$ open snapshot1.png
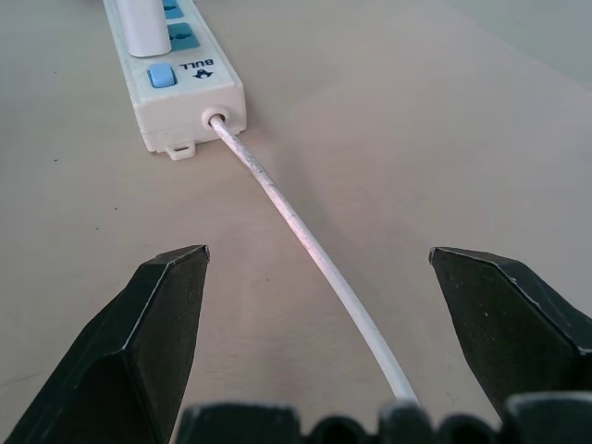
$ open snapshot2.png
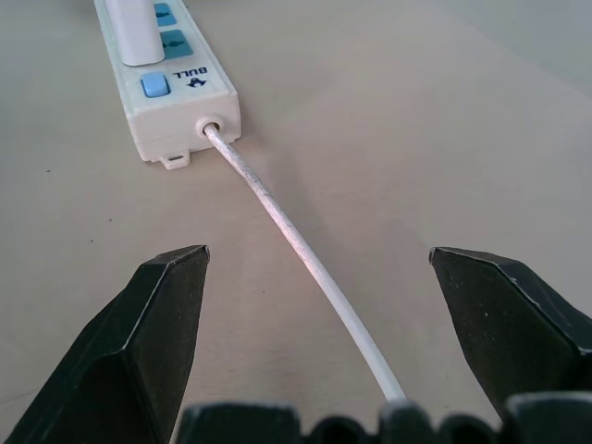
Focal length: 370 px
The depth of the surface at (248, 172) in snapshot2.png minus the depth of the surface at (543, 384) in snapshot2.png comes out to 4.8 inches.
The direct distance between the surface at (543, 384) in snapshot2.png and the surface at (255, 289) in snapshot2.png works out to 4.3 inches.
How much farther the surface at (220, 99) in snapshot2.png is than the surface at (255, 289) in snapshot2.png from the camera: 1.5 inches.
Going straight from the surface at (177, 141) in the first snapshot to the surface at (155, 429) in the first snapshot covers 6.5 inches.
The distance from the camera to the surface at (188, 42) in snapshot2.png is 8.7 inches.
